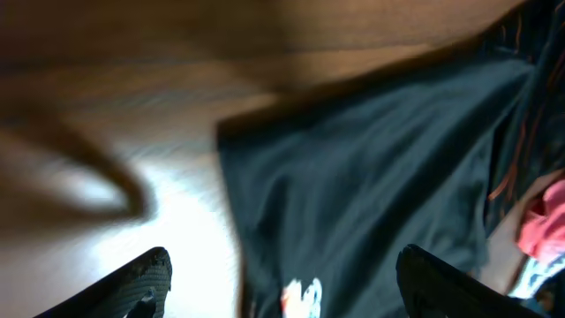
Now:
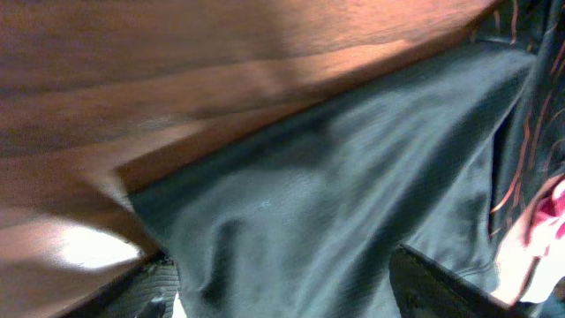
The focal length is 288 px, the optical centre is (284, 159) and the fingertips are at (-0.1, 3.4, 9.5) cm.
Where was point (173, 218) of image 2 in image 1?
[247, 165]
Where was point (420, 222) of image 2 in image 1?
[428, 199]
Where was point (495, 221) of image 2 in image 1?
[490, 207]
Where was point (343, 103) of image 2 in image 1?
[378, 91]
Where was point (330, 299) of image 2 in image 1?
[351, 254]
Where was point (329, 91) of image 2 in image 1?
[368, 80]
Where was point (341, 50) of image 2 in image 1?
[379, 49]
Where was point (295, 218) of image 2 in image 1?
[332, 181]
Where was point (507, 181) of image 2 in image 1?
[502, 174]
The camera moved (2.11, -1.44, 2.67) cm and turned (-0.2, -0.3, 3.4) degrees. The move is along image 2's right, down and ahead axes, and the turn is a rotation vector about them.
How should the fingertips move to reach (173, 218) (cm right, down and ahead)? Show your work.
Same point in image 1: (247, 165)
Lens distortion: small
Without the rotation = (247, 165) rotated by (0.2, 0.3, -3.4) degrees = (249, 166)
Disparity in x = 249 − 173 = 76 px
Pixels from centre = 249 − 284 = -35 px
Depth = (focal length × move right − pixels from centre × move ahead) ÷ disparity = (288 × 2.11 − (-35) × 2.67) ÷ 76 = (607.68 − (-93.45)) ÷ 76 = 701.13 ÷ 76 = 9.2 cm
Right of the camera = (x − centre x) × depth ÷ focal length = (173 − 284) × 9.2 ÷ 288 = -3.5 cm
Down from the camera = (y − centre y) × depth ÷ focal length = (218 − 159) × 9.2 ÷ 288 = 1.9 cm
Offset = (right, down, depth) − fingertips = (-3.5, 1.9, 9.2) − (-0.1, 3.4, 9.5) = (-3.4, -1.5, -0.3) cm
Between the fingers? maybe
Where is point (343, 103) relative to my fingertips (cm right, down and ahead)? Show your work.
Same point in image 1: (378, 91)
Lens distortion: small
Without the rotation = (378, 91) rotated by (0.2, 0.3, -3.4) degrees = (376, 84)
Disparity in x = 376 − 343 = 33 px
Pixels from centre = 376 − 284 = 92 px
Depth = (focal length × move right − pixels from centre × move ahead) ÷ disparity = (288 × 2.11 − 92 × 2.67) ÷ 33 = (607.68 − 245.64) ÷ 33 = 362.04 ÷ 33 = 11.0 cm
Right of the camera = (x − centre x) × depth ÷ focal length = (343 − 284) × 11.0 ÷ 288 = 2.3 cm
Down from the camera = (y − centre y) × depth ÷ focal length = (103 − 159) × 11.0 ÷ 288 = -2.1 cm
Offset = (right, down, depth) − fingertips = (2.3, -2.1, 11.0) − (-0.1, 3.4, 9.5) = (2.4, -5.5, 1.5) cm
Between the fingers? no
